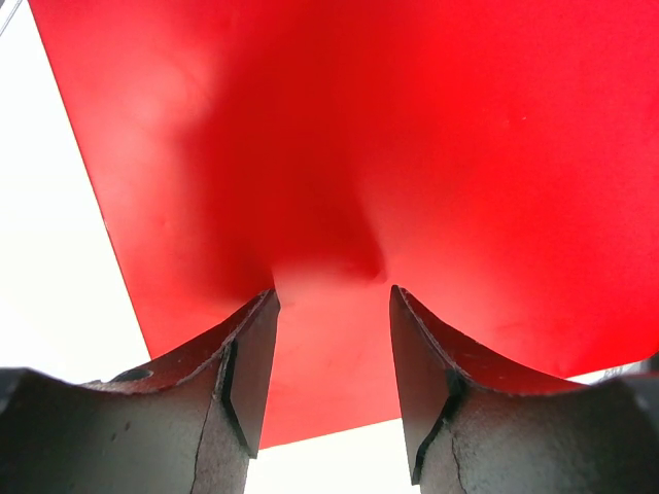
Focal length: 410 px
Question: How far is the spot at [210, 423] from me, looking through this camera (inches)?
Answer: 2.9 inches

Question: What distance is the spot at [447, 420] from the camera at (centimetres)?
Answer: 7.4 centimetres

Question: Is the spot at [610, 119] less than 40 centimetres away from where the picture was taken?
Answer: yep

